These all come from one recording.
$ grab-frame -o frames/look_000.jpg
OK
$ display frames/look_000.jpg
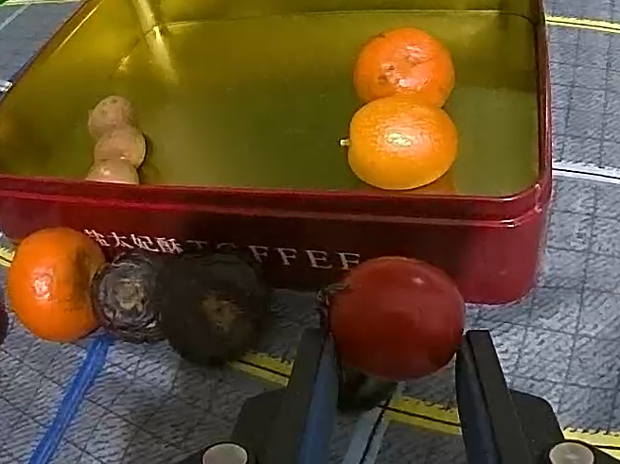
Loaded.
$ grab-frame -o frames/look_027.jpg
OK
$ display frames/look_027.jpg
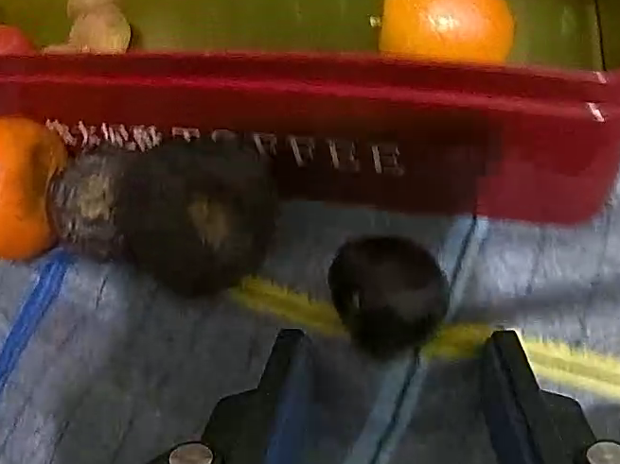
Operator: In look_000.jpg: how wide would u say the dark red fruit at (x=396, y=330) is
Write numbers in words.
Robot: one inch
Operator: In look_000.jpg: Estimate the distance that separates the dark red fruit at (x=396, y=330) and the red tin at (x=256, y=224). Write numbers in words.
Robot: three inches
